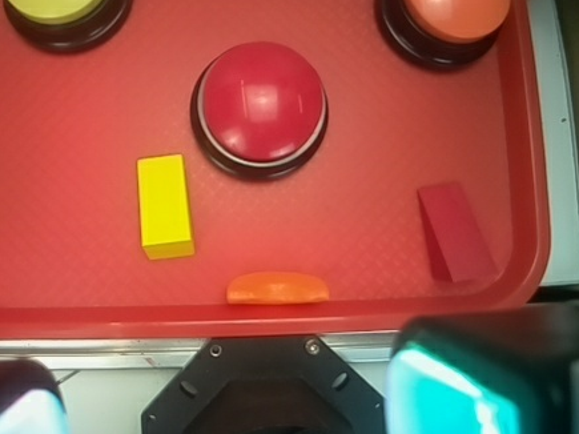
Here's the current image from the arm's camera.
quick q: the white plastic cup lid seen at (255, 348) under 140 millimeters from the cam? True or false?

not found

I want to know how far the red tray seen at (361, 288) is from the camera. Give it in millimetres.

295

